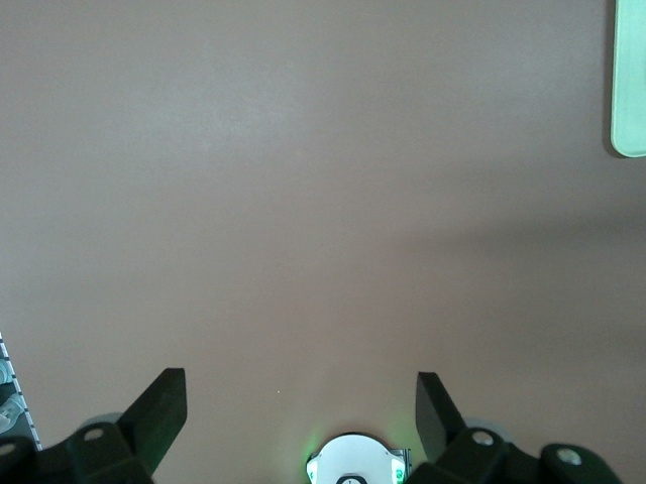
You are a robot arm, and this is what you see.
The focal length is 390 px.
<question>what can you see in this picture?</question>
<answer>a mostly bare greyish-brown surface with two black gripper fingers at the bottom, a white rounded device with a green glow between them, a pale green object at the top right and part of something with clear plastic-looking items at the left edge.</answer>
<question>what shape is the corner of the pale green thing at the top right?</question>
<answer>its visible corner is rounded.</answer>
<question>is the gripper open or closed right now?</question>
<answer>it's open</answer>
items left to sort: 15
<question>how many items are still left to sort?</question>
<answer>15 items</answer>
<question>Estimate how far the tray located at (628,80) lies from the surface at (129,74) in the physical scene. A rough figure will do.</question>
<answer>The surface at (129,74) and the tray located at (628,80) are 72 cm apart.</answer>
